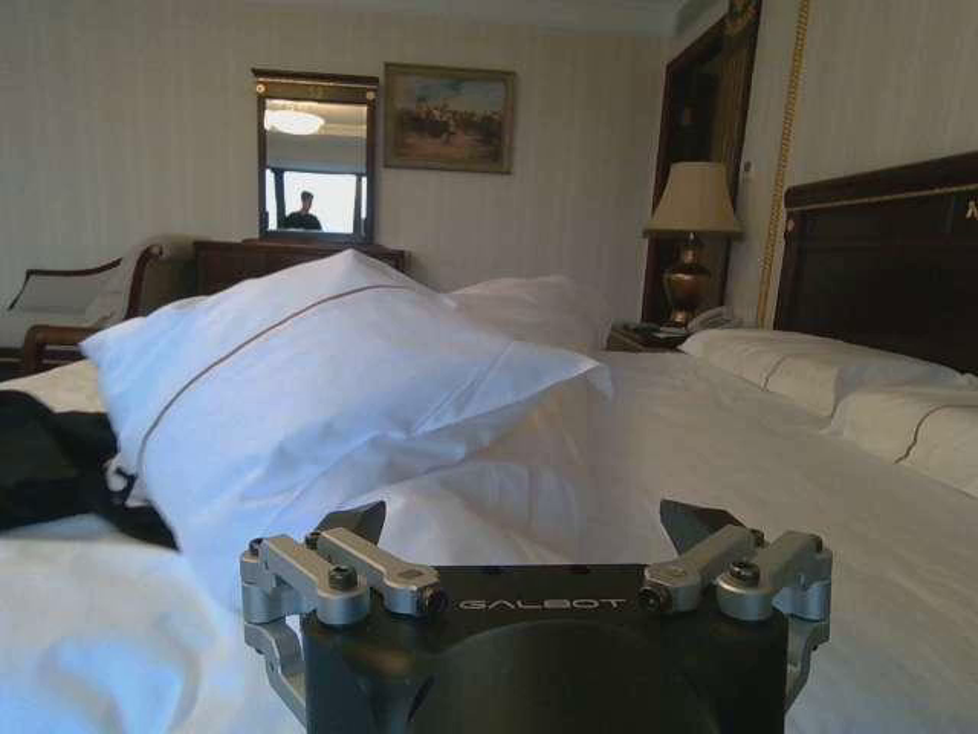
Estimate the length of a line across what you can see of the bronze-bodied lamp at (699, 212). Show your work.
Actual size ≈ 58.3 cm
Edges: (666, 293), (720, 164)
Size in the image = √((720 − 666)² + (293 − 164)²) = 140 px
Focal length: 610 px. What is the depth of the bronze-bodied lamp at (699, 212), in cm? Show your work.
Depth = focal length × actual size / size in the image = 610 × 58.3 / 140 = 254.0 cm
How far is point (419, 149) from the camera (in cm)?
371.6
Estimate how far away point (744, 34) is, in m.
2.689
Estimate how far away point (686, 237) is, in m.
2.720
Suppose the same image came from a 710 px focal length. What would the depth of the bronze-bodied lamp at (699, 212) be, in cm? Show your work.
Depth = focal length × actual size / size in the image = 710 × 58.3 / 140 = 295.7 cm
